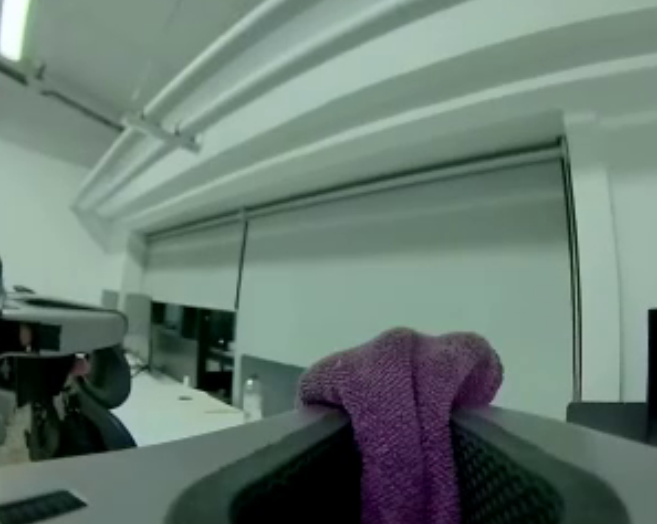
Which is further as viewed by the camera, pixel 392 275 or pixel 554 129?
pixel 392 275

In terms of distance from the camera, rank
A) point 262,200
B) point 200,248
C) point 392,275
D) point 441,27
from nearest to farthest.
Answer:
point 441,27 < point 392,275 < point 262,200 < point 200,248

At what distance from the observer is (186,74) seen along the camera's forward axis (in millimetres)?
1187

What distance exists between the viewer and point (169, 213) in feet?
8.23

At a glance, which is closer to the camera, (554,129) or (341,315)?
(554,129)

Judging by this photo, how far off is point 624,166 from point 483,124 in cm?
45.0

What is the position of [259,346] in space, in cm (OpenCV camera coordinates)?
(-37.5, 45.2, 181.8)

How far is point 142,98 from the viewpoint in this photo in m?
3.29

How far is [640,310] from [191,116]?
1923 millimetres

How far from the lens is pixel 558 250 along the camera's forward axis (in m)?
0.90

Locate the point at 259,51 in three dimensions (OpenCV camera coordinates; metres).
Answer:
(-0.432, -1.167, 1.701)

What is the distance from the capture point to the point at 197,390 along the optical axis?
168.8 centimetres

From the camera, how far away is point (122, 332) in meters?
0.29

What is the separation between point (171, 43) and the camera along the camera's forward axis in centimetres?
249.1

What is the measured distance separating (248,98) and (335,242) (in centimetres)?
73.3

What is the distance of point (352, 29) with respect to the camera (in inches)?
34.11

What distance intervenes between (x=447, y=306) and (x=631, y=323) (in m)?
0.62

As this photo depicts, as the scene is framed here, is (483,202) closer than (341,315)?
Yes

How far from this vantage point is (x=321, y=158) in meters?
1.41

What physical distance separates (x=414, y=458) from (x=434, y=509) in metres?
0.02

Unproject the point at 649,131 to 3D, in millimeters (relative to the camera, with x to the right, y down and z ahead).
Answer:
(836, -340, 583)

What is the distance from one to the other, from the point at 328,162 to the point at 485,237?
714 millimetres

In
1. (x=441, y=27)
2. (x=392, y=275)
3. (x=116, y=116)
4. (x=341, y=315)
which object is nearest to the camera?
(x=441, y=27)
